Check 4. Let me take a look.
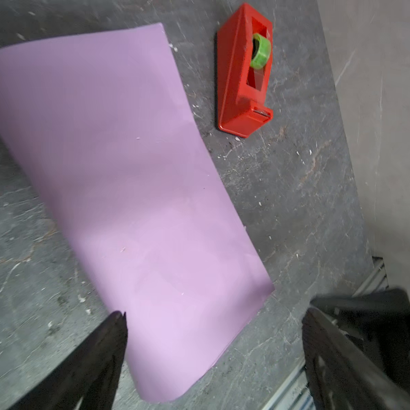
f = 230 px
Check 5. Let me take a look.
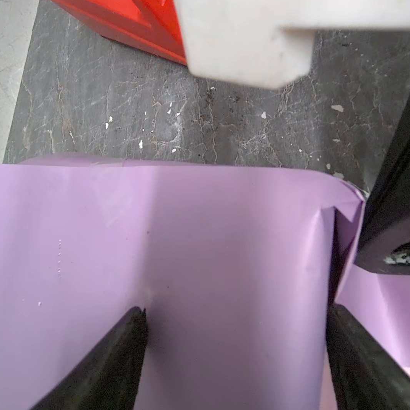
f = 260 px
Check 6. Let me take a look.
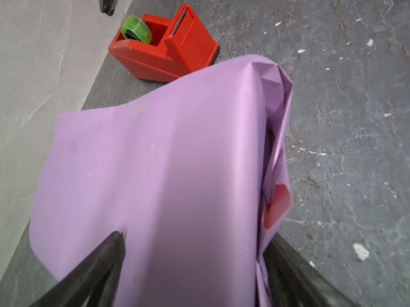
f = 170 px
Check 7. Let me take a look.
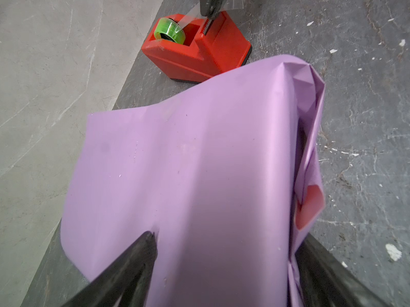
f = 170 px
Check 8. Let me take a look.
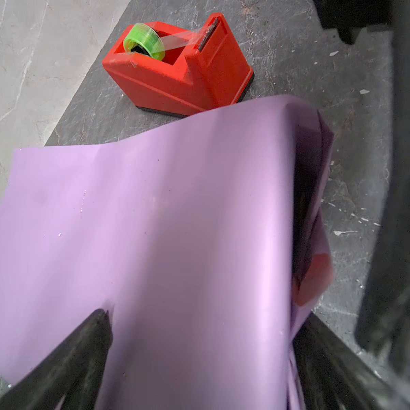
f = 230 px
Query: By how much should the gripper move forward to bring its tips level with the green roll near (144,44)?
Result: 19.7 cm
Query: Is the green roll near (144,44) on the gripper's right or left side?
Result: left
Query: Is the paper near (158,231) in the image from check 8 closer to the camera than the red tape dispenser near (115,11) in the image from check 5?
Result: yes
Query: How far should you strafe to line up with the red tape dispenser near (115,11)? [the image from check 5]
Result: 7.9 cm to the left
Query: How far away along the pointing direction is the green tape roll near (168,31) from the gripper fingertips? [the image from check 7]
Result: 20.1 cm
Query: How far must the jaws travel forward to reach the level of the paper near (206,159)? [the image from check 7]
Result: 1.9 cm
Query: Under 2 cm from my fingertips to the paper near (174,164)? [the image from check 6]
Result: no
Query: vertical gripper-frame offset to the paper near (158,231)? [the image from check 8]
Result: 3.0 cm up
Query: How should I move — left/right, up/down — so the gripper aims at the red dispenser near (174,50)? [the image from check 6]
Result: 1.9 cm to the left, then 9.0 cm up
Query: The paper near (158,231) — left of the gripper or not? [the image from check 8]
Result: yes
